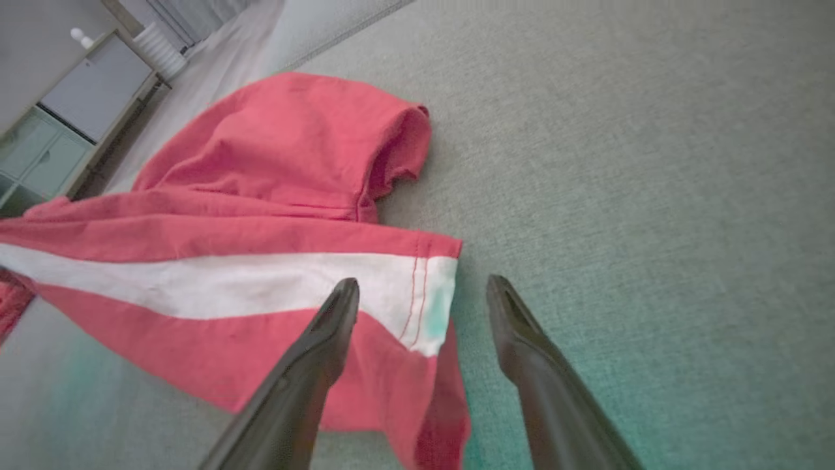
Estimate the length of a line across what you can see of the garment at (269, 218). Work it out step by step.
Real size ≈ 20.6 cm
Edge pixels: (211, 402), (315, 76)
Size in pixels = √((315 − 211)² + (402 − 76)²) = 342 px
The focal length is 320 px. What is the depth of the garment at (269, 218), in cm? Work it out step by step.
Depth = focal length × real size / size in pixels = 320 × 20.6 / 342 = 19.3 cm
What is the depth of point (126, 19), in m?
2.360
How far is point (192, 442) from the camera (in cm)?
17.5
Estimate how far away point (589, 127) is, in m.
0.156
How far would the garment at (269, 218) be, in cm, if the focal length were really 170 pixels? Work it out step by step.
Depth = focal length × real size / size in pixels = 170 × 20.6 / 342 = 10.2 cm
